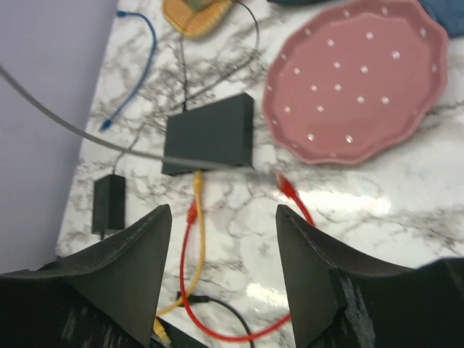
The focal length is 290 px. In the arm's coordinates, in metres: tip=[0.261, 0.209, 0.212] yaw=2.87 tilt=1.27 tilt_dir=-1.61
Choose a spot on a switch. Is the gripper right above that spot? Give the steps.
Switch: pixel (210, 134)
Spot straight below the gripper: (339, 241)
Error right in the image ≈ -0.152 m
Error up in the image ≈ 0.157 m
Image right, in the arm's axes = (cos(yaw), sin(yaw)) = (cos(2.87), sin(2.87)) = (-0.963, 0.268)
Image up, in the arm's axes = (-sin(yaw), cos(yaw)) = (-0.268, -0.963)
Move = error right × image right + error up × image up = -0.152 × (-0.963, 0.268) + 0.157 × (-0.268, -0.963) = (0.104, -0.192) m
Goal = tip + move = (0.261, 0.209) + (0.104, -0.192) = (0.365, 0.017) m
Distance to move = √(0.104² + (-0.192)²) = 0.218 m
Lined up (within 0.02 m)? 0.218 ≥ 0.02, so no
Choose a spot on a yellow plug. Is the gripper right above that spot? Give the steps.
Yellow plug: pixel (196, 181)
Spot straight below the gripper: (339, 241)
Error right in the image ≈ -0.187 m
Error up in the image ≈ 0.096 m
Image right, in the arm's axes = (cos(yaw), sin(yaw)) = (cos(2.87), sin(2.87)) = (-0.963, 0.268)
Image up, in the arm's axes = (-sin(yaw), cos(yaw)) = (-0.268, -0.963)
Move = error right × image right + error up × image up = -0.187 × (-0.963, 0.268) + 0.096 × (-0.268, -0.963) = (0.154, -0.143) m
Goal = tip + move = (0.261, 0.209) + (0.154, -0.143) = (0.415, 0.066) m
Distance to move = √(0.154² + (-0.143)²) = 0.210 m
Lined up (within 0.02 m)? 0.210 ≥ 0.02, so no
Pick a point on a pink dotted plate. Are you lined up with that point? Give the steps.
Pink dotted plate: pixel (355, 87)
Spot straight below the gripper: (339, 241)
Error right in the image ≈ 0.044 m
Error up in the image ≈ 0.162 m
Image right, in the arm's axes = (cos(yaw), sin(yaw)) = (cos(2.87), sin(2.87)) = (-0.963, 0.268)
Image up, in the arm's axes = (-sin(yaw), cos(yaw)) = (-0.268, -0.963)
Move = error right × image right + error up × image up = 0.044 × (-0.963, 0.268) + 0.162 × (-0.268, -0.963) = (-0.086, -0.144) m
Goal = tip + move = (0.261, 0.209) + (-0.086, -0.144) = (0.175, 0.065) m
Distance to move = √((-0.086)² + (-0.144)²) = 0.168 m
Lined up (within 0.02 m)? 0.168 ≥ 0.02, so no
